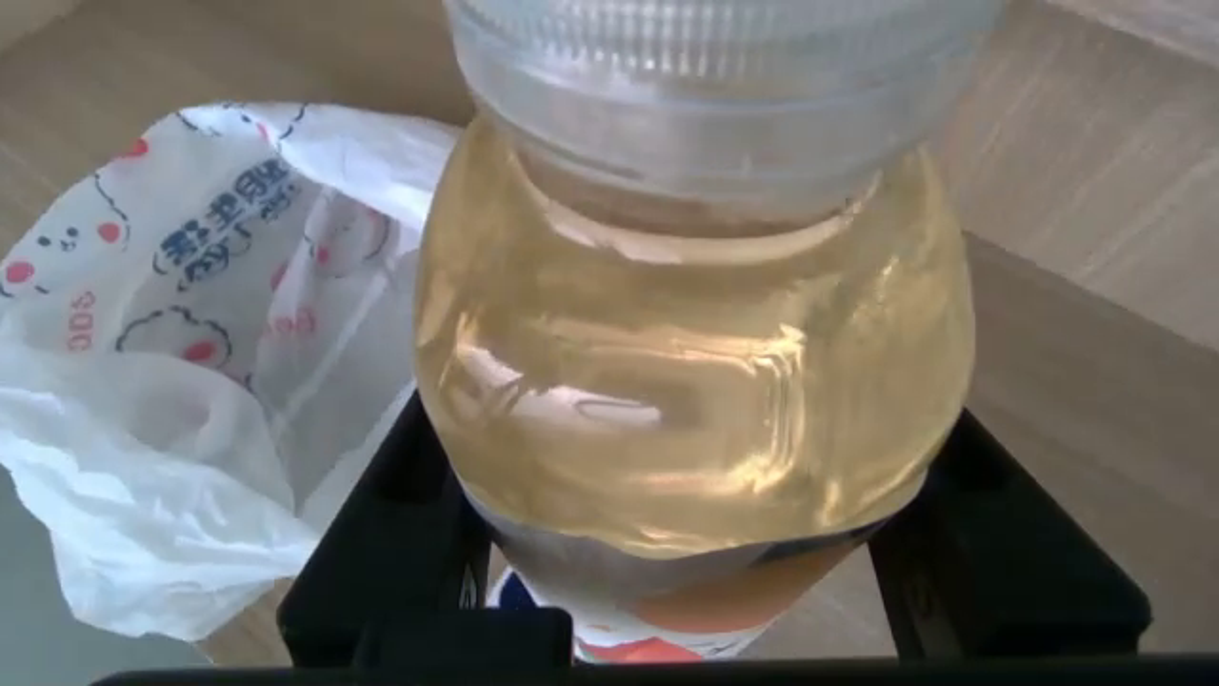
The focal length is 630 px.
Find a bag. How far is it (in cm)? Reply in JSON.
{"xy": [210, 275], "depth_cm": 39.5}
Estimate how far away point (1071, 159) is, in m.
0.358
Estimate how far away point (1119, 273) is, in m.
0.390
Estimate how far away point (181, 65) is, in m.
0.502
